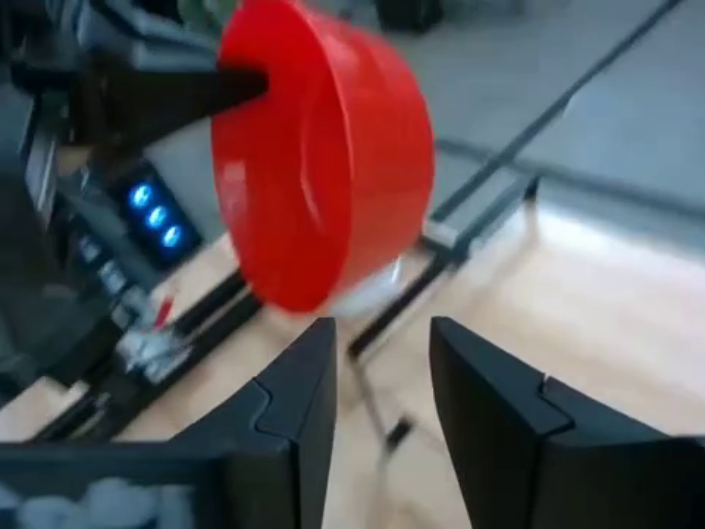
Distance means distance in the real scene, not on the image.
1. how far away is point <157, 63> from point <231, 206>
around 0.078 m
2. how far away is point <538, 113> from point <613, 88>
around 0.357 m
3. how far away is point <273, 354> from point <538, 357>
around 0.341 m
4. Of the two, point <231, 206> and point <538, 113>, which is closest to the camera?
point <231, 206>
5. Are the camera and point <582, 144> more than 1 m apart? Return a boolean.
true
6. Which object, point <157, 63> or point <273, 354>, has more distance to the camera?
point <273, 354>
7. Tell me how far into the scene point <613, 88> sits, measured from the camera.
around 2.231 m
